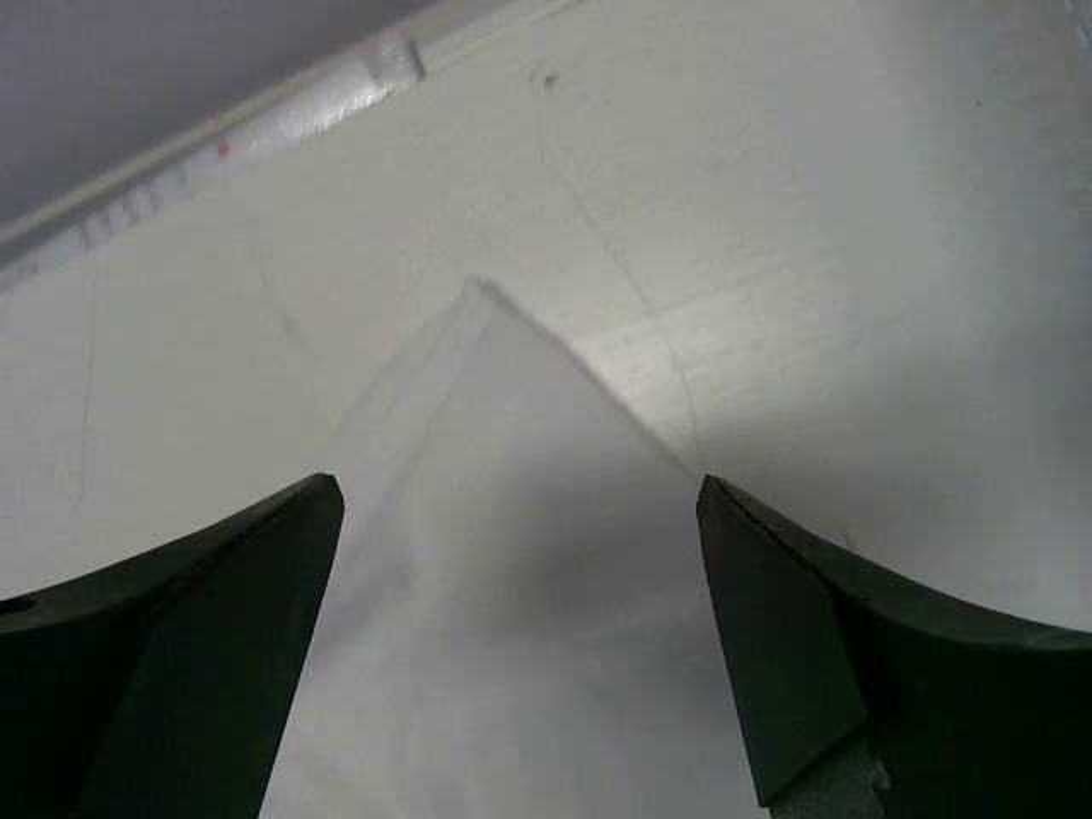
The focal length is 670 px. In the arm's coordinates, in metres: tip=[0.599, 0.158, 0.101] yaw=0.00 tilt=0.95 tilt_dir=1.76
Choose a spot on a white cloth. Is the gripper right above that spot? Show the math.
White cloth: pixel (514, 661)
Where the gripper would land: (588, 478)
Error right in the image ≈ -0.026 m
Error up in the image ≈ -0.065 m
Image right, in the arm's axes = (cos(yaw), sin(yaw)) = (cos(0.00), sin(0.00)) = (1.000, 0.000)
Image up, in the arm's axes = (-sin(yaw), cos(yaw)) = (0.000, 1.000)
Move = error right * image right + error up * image up = -0.026 * (1.000, 0.000) + (-0.065) * (0.000, 1.000) = (-0.026, -0.065) m
New position = tip + move = (0.599, 0.158) + (-0.026, -0.065) = (0.573, 0.093) m
Distance to move = sqrt((-0.026)^2 + (-0.065)^2) = 0.070 m
Lined up (within 0.02 m)? 0.070 >= 0.02, so no
